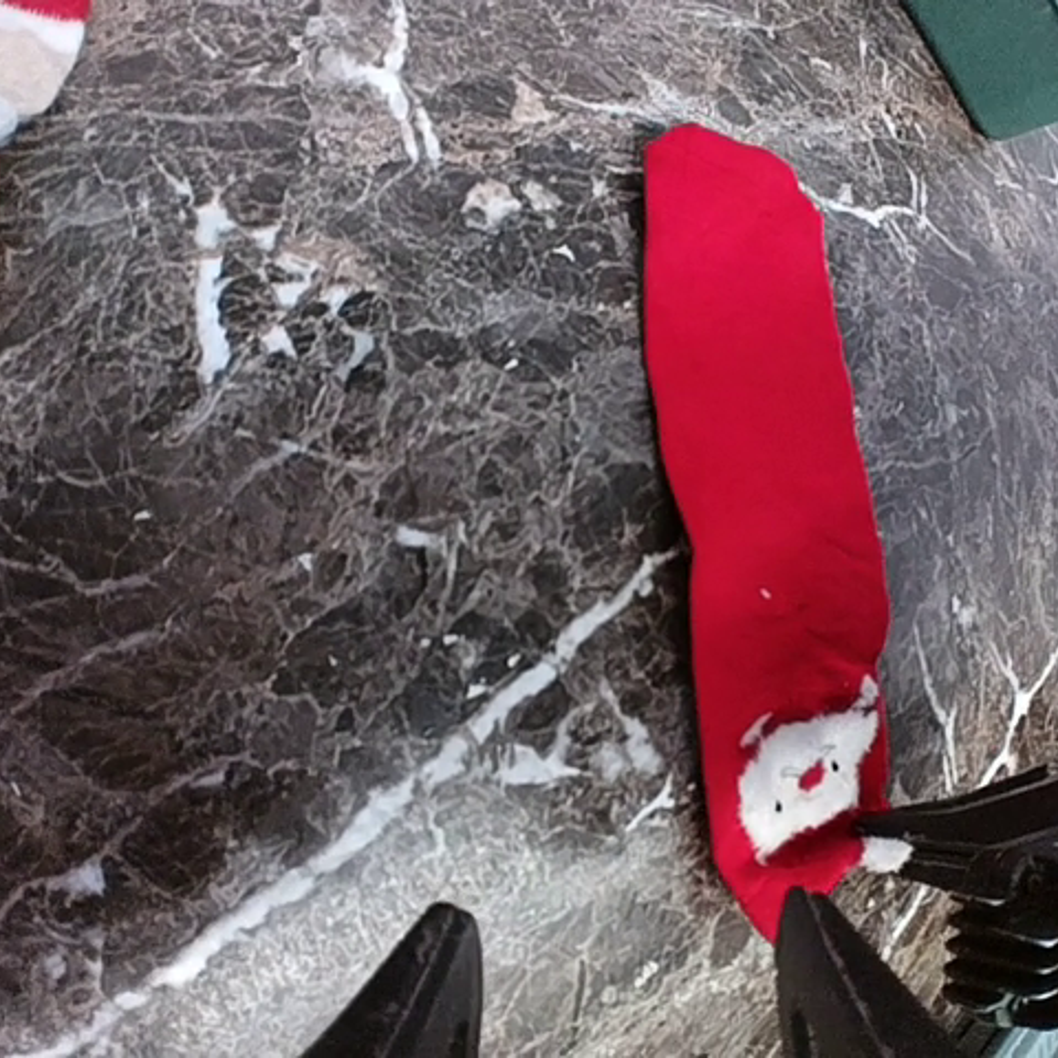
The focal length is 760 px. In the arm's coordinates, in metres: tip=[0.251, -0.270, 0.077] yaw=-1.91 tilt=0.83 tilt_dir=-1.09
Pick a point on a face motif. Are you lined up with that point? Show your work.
Face motif: at (799, 783)
Going straight down, the gripper lands at: (429, 831)
Error right in the image ≈ 0.101 m
Error up in the image ≈ 0.000 m
Image right, in the arm's axes = (cos(yaw), sin(yaw)) = (cos(-1.91), sin(-1.91)) = (-0.333, -0.943)
Image up, in the arm's axes = (-sin(yaw), cos(yaw)) = (0.943, -0.333)
Move = error right * image right + error up * image up = 0.101 * (-0.333, -0.943) + 0.000 * (0.943, -0.333) = (-0.034, -0.095) m
Target = tip + move = (0.251, -0.270) + (-0.034, -0.095) = (0.217, -0.365) m
Distance to move = sqrt((-0.034)^2 + (-0.095)^2) = 0.101 m
Lined up (within 0.02 m)? 0.101 >= 0.02, so no
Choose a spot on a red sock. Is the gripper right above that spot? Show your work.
Red sock: at (790, 605)
Going straight down, the gripper lands at: (429, 831)
Error right in the image ≈ 0.096 m
Error up in the image ≈ 0.048 m
Image right, in the arm's axes = (cos(yaw), sin(yaw)) = (cos(-1.91), sin(-1.91)) = (-0.333, -0.943)
Image up, in the arm's axes = (-sin(yaw), cos(yaw)) = (0.943, -0.333)
Move = error right * image right + error up * image up = 0.096 * (-0.333, -0.943) + 0.048 * (0.943, -0.333) = (0.013, -0.107) m
Target = tip + move = (0.251, -0.270) + (0.013, -0.107) = (0.264, -0.377) m
Distance to move = sqrt(0.013^2 + (-0.107)^2) = 0.108 m
Lined up (within 0.02 m)? 0.108 >= 0.02, so no
